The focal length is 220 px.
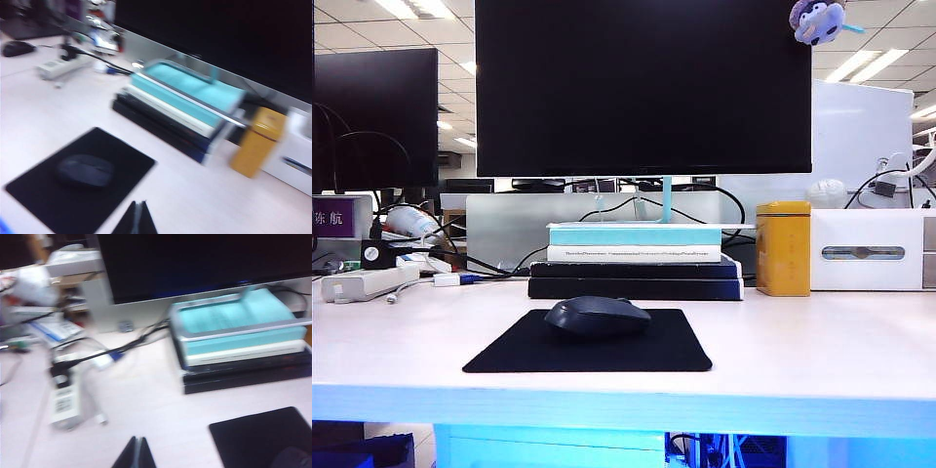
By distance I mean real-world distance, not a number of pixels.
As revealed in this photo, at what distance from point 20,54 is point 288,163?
85.8 cm

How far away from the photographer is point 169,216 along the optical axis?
0.39 metres

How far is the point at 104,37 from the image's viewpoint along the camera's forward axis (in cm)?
90.9

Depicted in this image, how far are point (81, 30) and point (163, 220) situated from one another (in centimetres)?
85.5

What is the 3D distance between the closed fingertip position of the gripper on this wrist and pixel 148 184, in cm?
35.0

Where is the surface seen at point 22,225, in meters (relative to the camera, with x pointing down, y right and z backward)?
(0.165, -0.206, -0.335)

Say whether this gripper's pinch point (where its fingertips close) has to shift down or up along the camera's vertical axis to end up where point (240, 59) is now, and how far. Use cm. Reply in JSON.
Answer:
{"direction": "up", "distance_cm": 15.6}

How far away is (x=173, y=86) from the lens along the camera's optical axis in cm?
55.0

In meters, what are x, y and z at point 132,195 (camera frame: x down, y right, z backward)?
(0.146, -0.048, -0.408)

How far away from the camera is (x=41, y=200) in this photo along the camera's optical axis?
371 millimetres

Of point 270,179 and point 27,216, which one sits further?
point 270,179

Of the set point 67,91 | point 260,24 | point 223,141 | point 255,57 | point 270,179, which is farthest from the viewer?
point 67,91

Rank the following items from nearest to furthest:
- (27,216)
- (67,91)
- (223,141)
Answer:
(27,216) < (223,141) < (67,91)

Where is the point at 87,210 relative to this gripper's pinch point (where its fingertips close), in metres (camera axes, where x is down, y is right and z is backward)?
(0.119, -0.109, -0.275)

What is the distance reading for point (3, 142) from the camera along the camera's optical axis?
1.485 ft

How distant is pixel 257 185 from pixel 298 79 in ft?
0.76

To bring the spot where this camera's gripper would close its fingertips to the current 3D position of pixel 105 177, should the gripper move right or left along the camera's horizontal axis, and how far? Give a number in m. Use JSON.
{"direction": "left", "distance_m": 0.088}

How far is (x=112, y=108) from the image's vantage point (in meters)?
0.60

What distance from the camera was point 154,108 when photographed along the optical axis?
55.7 centimetres

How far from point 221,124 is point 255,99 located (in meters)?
0.17

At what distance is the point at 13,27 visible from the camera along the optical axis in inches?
36.05

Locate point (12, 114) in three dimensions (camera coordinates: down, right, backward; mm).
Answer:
(-5, -344, -523)

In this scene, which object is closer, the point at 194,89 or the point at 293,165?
the point at 293,165

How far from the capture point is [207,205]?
0.42 metres

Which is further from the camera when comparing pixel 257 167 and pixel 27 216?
pixel 257 167

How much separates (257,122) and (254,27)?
0.18 meters

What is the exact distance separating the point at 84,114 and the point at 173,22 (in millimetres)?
314
